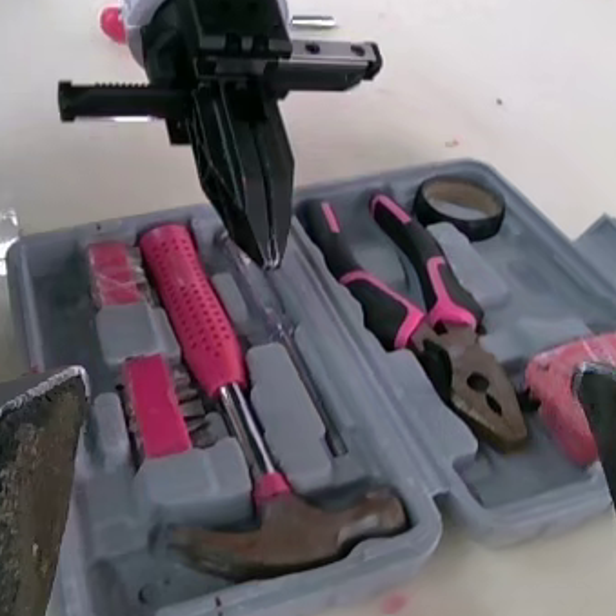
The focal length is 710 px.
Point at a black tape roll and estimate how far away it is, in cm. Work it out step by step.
Pixel: (462, 198)
Endpoints: (416, 191), (502, 221)
Size in pixels = sqrt((502 - 416)^2 + (221 - 191)^2) = 91 px
Physical size: about 4.3 cm
Distance from the camera = focal length * physical size / size in pixels = 710 * 4.3 / 91 = 33.5 cm
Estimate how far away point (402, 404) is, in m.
0.252
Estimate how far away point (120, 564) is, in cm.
22.0
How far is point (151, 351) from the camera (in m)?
0.273
